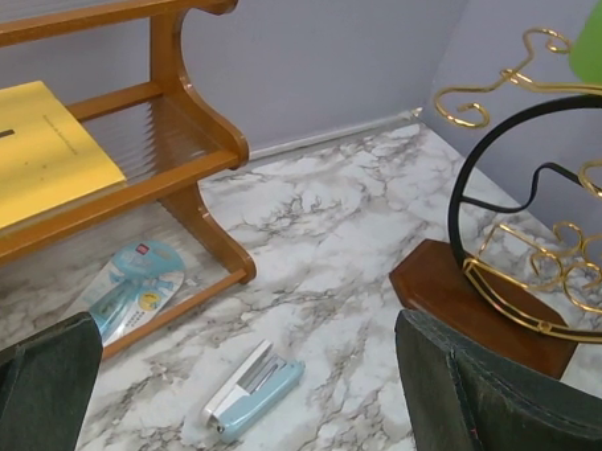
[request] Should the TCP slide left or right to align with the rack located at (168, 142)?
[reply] left
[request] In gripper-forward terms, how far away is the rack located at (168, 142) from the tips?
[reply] 0.323 m
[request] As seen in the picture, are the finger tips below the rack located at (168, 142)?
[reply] yes
